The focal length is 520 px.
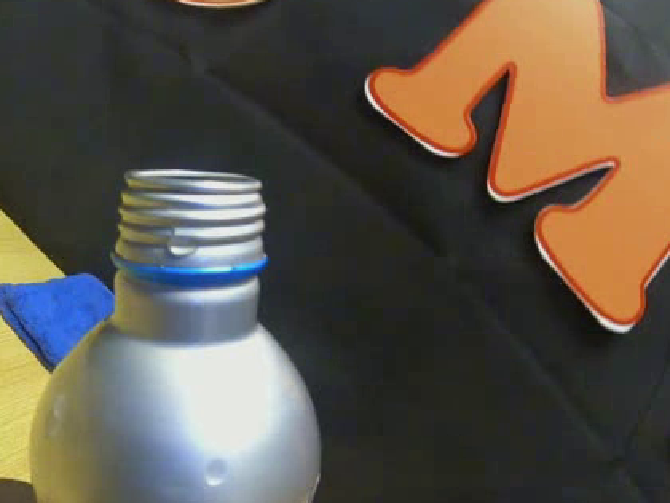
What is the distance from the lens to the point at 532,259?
35.8 cm

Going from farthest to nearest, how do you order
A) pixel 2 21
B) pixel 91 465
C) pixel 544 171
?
pixel 2 21 > pixel 544 171 > pixel 91 465

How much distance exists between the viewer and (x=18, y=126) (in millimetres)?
454

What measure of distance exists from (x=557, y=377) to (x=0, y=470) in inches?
15.57

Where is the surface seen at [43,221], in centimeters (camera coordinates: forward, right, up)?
(46.6, -29.8, 4.2)

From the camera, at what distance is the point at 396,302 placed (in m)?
0.373

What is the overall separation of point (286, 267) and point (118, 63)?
26.3cm

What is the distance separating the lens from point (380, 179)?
366mm

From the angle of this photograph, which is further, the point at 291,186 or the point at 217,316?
the point at 291,186

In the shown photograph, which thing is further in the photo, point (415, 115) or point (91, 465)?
point (415, 115)

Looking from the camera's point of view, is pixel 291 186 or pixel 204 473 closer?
pixel 204 473

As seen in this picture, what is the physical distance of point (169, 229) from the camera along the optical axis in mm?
78

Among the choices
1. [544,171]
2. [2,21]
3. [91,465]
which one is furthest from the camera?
[2,21]

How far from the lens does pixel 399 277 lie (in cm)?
37.1

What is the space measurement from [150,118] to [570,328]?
388 mm

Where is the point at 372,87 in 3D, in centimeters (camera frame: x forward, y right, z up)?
(36.2, 3.5, 13.6)

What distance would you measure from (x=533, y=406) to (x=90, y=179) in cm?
45.5

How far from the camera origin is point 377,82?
36.1 cm

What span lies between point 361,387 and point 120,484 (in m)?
0.328

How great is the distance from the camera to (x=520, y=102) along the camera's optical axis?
34.6 cm

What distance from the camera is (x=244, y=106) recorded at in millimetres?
376

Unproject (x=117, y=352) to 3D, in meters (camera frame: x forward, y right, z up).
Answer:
(0.079, -0.036, -0.019)

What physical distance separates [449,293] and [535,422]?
14.2 centimetres
